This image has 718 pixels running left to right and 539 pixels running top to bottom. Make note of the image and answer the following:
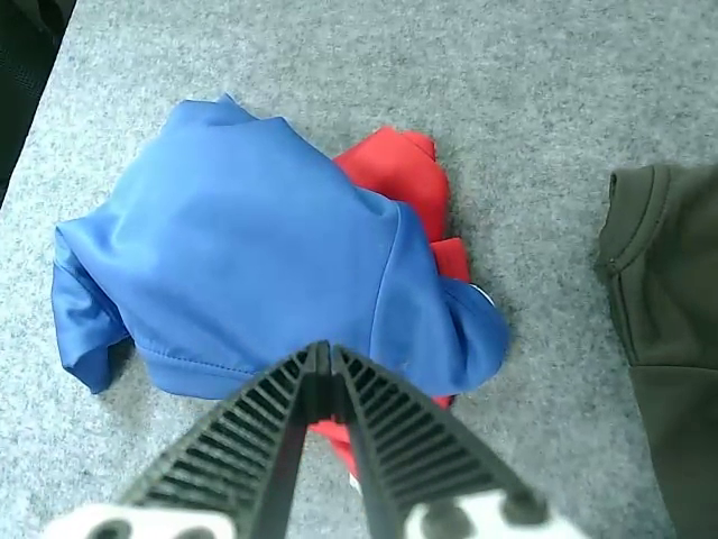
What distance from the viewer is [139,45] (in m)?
0.43

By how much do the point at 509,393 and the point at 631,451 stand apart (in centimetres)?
6.5

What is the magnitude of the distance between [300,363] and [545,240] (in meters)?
0.22

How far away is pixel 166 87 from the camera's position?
16.20 inches

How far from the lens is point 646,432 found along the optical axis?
25.9 cm

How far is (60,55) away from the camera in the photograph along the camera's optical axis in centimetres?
45.6

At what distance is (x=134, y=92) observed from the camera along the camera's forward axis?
1.376 ft

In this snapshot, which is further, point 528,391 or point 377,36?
point 377,36

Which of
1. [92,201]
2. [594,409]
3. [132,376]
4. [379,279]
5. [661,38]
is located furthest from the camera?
[92,201]

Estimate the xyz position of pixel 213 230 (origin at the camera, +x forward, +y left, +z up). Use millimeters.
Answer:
(262, 74, 21)

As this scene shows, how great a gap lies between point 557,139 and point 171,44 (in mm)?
316

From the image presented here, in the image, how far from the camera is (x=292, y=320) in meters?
0.26

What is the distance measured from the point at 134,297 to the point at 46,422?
0.17 m

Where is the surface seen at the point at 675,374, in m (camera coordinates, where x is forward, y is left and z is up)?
(0.249, -0.156, -0.051)

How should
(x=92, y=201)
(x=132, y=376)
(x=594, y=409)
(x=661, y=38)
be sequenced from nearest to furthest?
1. (x=594, y=409)
2. (x=661, y=38)
3. (x=132, y=376)
4. (x=92, y=201)

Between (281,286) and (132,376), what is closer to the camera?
(281,286)

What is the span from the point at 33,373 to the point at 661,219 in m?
0.43

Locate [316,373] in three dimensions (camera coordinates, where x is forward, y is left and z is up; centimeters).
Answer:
(11.9, 1.0, -2.4)

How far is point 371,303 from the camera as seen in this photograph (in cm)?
24.8

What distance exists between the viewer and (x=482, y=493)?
79 millimetres

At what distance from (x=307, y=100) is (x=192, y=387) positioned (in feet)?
0.71

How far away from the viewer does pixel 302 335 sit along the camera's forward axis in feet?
0.84

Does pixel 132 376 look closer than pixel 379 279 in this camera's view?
No
